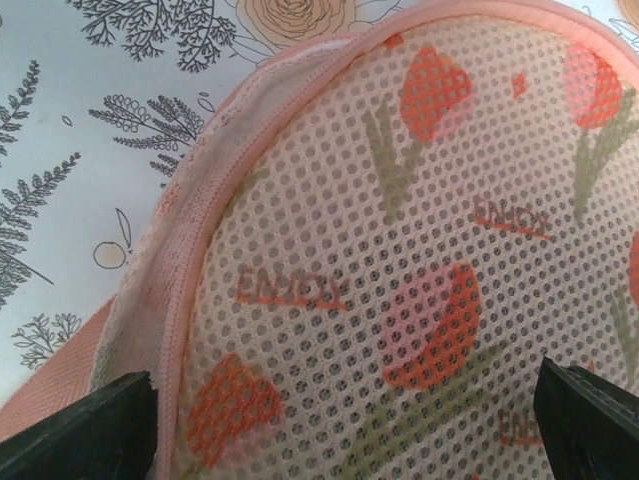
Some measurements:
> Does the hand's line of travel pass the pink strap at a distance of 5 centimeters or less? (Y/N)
N
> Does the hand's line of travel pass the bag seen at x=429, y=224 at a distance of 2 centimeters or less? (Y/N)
N
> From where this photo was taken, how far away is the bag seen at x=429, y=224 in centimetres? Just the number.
10.3
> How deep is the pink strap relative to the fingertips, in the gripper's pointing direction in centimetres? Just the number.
1.0
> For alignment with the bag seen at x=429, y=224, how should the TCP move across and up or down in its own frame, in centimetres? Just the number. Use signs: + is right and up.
[1.7, 3.2]
